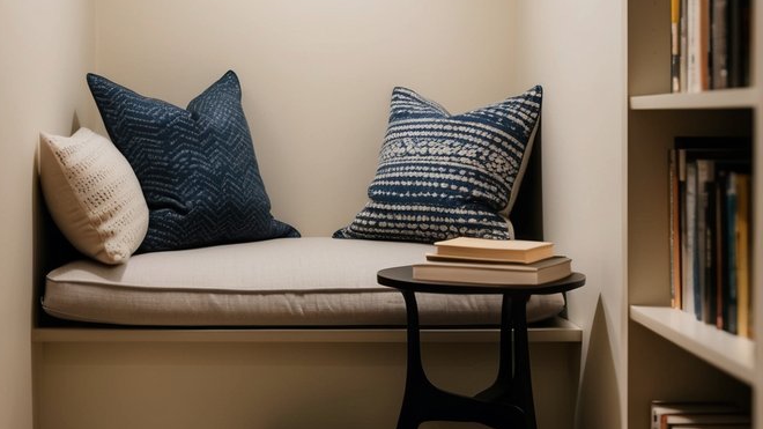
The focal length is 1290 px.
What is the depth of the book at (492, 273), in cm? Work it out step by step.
Endpoints: (412, 276), (572, 270)
True span ~ 31.0 cm
Apparent span = sqrt((572 - 412)**2 + (276 - 270)**2) = 160 px
Depth = focal length * true span / apparent span = 1290 * 31.0 / 160 = 249.9 cm
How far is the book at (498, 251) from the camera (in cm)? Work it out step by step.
Endpoints: (433, 248), (555, 254)
True span ~ 23.8 cm
Apparent span = sqrt((555 - 433)**2 + (254 - 248)**2) = 122 px
Depth = focal length * true span / apparent span = 1290 * 23.8 / 122 = 251.7 cm
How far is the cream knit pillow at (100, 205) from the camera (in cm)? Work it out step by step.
Endpoints: (78, 129), (123, 264)
True span ~ 31.5 cm
Apparent span = sqrt((123 - 78)**2 + (264 - 129)**2) = 142 px
Depth = focal length * true span / apparent span = 1290 * 31.5 / 142 = 286.2 cm
